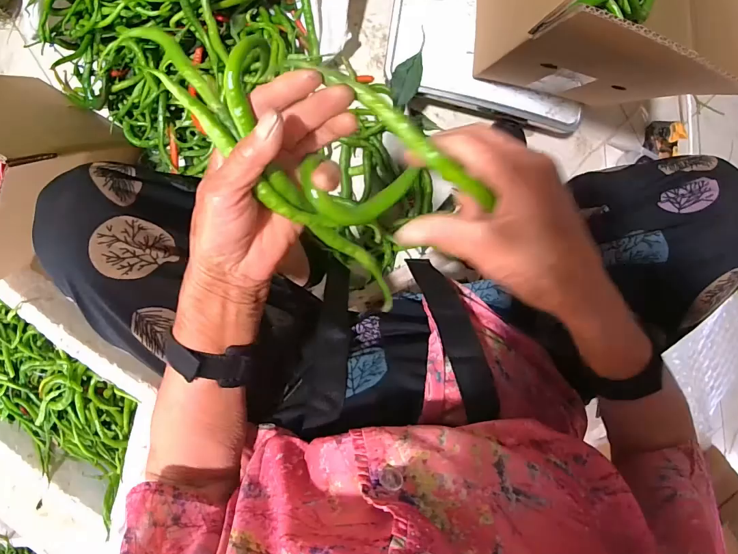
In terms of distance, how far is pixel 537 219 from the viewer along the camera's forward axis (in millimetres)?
207

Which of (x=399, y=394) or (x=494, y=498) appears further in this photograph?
(x=399, y=394)

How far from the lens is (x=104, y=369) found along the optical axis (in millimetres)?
504

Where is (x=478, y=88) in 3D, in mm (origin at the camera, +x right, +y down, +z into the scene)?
(154, -254, 519)

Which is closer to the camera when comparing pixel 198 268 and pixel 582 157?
pixel 198 268

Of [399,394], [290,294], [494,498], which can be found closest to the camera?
[494,498]

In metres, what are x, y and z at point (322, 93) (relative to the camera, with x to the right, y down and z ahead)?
(-0.025, -0.105, 0.224)

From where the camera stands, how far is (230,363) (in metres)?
0.288

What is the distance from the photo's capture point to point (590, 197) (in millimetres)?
390

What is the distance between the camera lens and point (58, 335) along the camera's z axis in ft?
1.607

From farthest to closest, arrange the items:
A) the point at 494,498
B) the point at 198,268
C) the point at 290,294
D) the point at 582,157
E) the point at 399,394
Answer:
the point at 582,157 > the point at 290,294 > the point at 399,394 > the point at 198,268 > the point at 494,498

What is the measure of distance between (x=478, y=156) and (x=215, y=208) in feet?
0.500

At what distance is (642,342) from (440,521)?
6.46 inches

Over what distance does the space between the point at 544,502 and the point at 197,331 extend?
0.253 metres

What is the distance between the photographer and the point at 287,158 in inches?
10.59

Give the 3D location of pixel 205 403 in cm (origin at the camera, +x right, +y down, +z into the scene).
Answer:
(-12.1, 9.6, 29.0)

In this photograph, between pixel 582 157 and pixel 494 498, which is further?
pixel 582 157

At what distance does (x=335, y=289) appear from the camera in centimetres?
45.4

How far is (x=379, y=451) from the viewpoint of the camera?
0.797 feet

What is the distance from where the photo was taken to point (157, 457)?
0.291 metres

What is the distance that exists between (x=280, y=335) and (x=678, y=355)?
67.7 centimetres

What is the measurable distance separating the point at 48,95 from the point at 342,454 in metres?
0.819

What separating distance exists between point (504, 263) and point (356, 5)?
0.570 m
